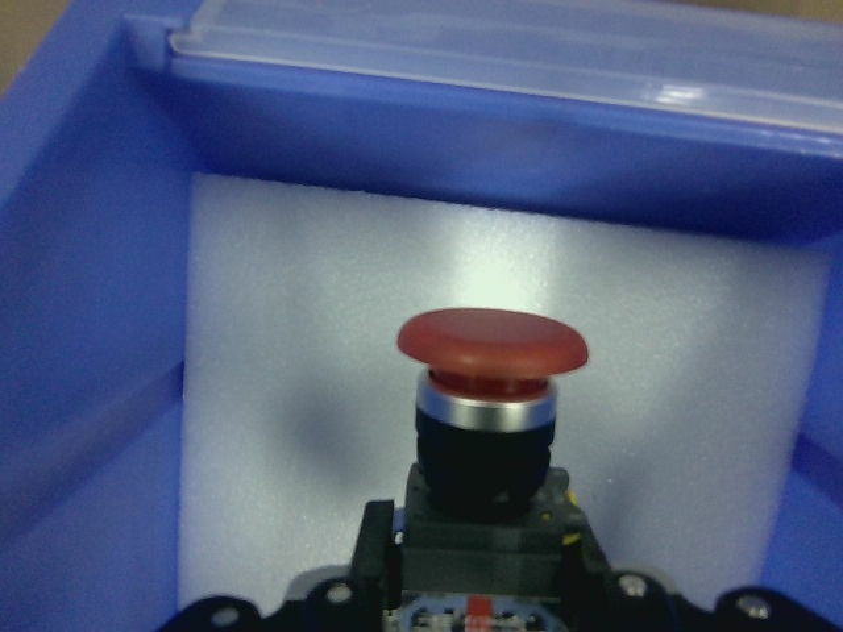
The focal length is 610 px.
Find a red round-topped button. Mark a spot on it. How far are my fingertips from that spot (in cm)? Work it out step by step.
Where the fingertips would meet: pixel (469, 536), depth ≈ 16.0 cm
Red round-topped button: pixel (481, 352), depth ≈ 12.8 cm
Forward = object depth − fingertip depth = 12.8 − 16.0 = -3.2 cm
Right of the fingertips ≈ 0.0 cm
Down from the fingertips ≈ -5.0 cm
Straight-line distance = √(forward² + right² + down²) = √((-3.2)² + 0.0² + (-5.0)²) = 5.9 cm
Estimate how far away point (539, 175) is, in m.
0.147
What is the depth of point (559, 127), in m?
0.126
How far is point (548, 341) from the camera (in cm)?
13.4
